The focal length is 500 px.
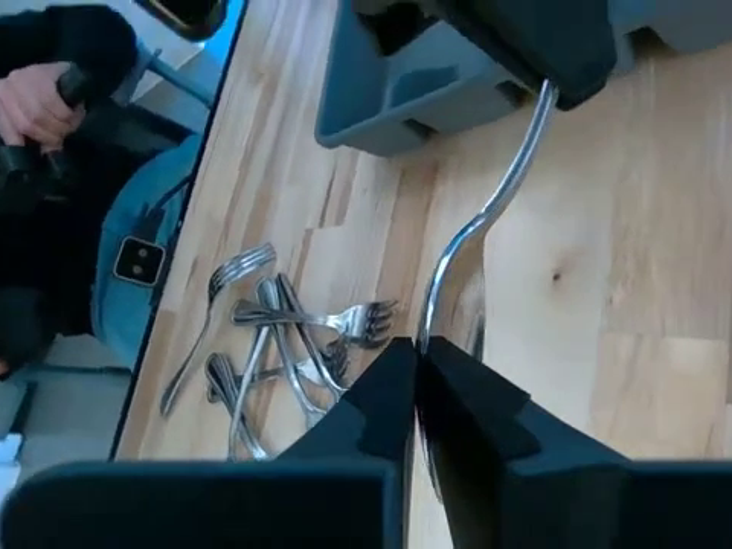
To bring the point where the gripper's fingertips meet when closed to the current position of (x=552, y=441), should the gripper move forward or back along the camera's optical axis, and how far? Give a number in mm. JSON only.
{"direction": "back", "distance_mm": 48}

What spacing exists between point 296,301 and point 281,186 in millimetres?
113

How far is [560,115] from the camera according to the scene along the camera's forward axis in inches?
9.52

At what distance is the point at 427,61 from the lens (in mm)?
318

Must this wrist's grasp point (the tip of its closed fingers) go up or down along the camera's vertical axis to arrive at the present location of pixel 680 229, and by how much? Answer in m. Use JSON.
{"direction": "up", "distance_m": 0.037}

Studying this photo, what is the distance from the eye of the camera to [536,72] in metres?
0.110

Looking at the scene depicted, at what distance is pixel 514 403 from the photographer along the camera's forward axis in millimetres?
71

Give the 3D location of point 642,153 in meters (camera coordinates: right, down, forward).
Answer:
(0.118, -0.052, 0.207)

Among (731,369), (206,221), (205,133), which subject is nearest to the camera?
(731,369)

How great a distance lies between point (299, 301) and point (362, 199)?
84 mm

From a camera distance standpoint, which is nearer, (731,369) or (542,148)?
(731,369)

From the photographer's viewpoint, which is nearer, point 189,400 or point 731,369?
point 731,369

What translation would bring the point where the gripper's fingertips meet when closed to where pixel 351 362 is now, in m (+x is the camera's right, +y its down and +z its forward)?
(-0.021, 0.033, 0.184)

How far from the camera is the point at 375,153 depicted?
1.026ft

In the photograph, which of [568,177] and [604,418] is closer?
[604,418]

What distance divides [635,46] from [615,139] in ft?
0.153

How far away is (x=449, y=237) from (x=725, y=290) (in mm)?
130

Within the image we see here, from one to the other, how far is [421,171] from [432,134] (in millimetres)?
22

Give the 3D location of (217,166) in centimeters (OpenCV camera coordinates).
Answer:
(-15.5, -11.2, 51.9)

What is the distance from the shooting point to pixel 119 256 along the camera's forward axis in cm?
49.8

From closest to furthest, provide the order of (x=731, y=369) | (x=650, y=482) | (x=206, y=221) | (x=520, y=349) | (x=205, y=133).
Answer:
(x=650, y=482) → (x=731, y=369) → (x=520, y=349) → (x=206, y=221) → (x=205, y=133)

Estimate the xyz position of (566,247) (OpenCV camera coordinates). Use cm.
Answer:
(9.0, -1.2, 21.9)

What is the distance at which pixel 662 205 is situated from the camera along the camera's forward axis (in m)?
0.195

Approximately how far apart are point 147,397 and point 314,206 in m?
0.260

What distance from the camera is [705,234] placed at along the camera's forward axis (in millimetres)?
181

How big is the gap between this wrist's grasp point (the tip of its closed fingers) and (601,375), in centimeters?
11.8

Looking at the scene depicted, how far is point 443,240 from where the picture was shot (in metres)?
0.271
